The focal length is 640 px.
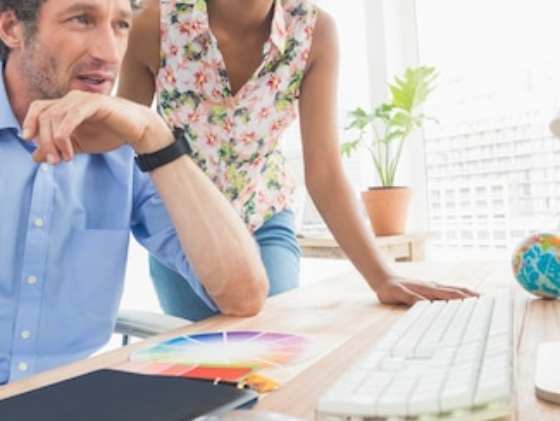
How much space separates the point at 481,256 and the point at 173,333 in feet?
8.48

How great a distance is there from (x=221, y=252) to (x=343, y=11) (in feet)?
10.7

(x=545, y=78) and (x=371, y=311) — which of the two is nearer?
(x=371, y=311)

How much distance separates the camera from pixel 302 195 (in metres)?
3.47

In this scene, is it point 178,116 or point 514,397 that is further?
point 178,116

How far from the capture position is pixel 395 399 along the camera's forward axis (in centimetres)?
43

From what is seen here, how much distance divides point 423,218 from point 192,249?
2647 millimetres

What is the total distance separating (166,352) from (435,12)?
315cm

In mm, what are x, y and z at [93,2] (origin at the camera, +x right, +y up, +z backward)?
(-356, 397, -1191)

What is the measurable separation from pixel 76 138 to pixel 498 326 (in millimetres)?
722

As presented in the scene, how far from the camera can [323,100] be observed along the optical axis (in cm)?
158

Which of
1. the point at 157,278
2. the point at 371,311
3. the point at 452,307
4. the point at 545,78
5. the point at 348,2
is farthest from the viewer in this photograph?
the point at 348,2

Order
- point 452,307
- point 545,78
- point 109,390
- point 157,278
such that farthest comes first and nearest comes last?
1. point 545,78
2. point 157,278
3. point 452,307
4. point 109,390

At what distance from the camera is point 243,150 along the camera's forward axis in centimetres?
162

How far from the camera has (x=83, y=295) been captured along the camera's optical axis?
103 cm

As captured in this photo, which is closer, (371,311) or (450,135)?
(371,311)

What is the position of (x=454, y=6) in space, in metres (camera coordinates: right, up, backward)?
(0.89, 1.06, -3.36)

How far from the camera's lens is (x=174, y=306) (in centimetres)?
151

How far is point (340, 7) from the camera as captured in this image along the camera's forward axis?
3979 millimetres

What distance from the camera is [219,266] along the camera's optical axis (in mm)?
996

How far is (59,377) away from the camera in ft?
2.03

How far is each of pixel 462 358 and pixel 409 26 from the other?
3.35 m

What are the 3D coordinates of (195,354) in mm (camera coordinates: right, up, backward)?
(-94, -159, -706)
